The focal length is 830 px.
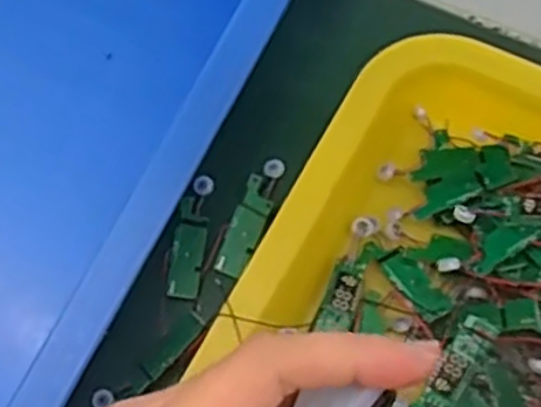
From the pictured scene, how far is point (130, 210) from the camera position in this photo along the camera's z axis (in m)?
0.299

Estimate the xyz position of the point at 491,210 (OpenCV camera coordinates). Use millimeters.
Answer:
(84, 3, 318)

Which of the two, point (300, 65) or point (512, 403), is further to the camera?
point (300, 65)

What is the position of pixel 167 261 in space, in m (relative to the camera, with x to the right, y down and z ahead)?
(-0.042, 0.023, 0.331)

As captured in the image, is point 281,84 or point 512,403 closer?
point 512,403

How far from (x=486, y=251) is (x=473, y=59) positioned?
0.245 feet

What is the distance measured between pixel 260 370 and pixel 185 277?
0.482 feet

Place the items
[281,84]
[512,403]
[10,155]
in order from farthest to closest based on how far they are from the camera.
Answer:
[10,155]
[281,84]
[512,403]

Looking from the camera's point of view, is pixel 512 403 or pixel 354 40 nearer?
pixel 512 403

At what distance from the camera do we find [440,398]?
28.9 centimetres

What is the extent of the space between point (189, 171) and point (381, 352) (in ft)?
0.442

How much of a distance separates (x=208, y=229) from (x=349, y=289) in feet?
0.211

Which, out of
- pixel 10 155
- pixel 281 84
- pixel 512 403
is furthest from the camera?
pixel 10 155

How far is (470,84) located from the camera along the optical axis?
1.077ft

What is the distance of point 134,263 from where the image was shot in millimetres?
294

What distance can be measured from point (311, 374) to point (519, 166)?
173 millimetres

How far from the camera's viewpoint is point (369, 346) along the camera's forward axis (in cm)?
19.2

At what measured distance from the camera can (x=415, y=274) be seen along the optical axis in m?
0.316

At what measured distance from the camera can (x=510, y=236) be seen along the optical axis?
31.1cm

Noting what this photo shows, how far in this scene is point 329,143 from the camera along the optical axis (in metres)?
0.318

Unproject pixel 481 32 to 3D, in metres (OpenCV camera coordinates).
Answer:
(0.093, -0.075, 0.370)

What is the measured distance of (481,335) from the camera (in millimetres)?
290

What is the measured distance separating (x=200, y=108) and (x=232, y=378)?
150 millimetres
